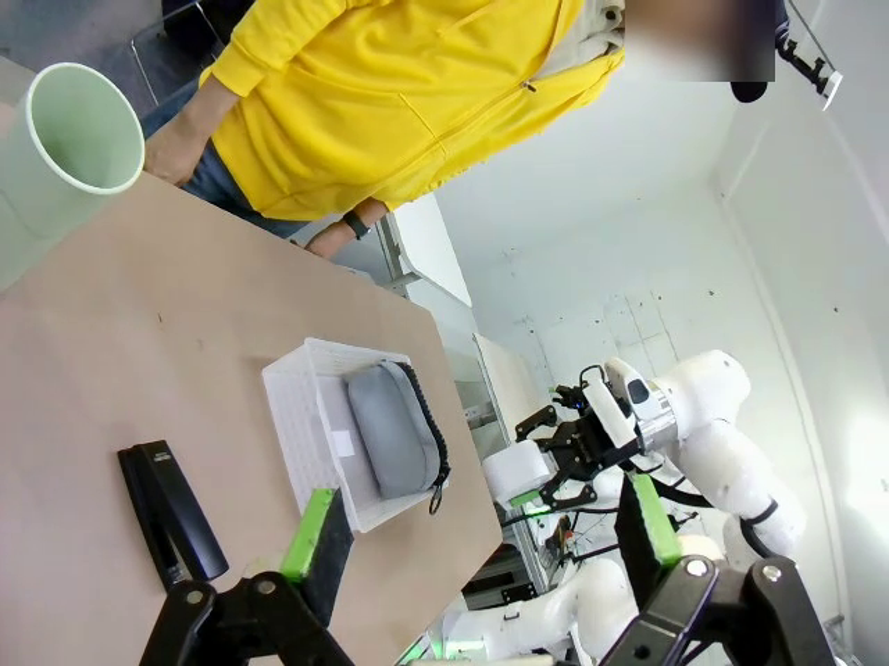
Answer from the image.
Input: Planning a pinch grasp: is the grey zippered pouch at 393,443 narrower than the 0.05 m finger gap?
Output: No
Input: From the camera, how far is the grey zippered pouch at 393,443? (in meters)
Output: It's about 0.674 m away.
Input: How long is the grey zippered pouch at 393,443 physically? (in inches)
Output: Estimated 7.4 in.
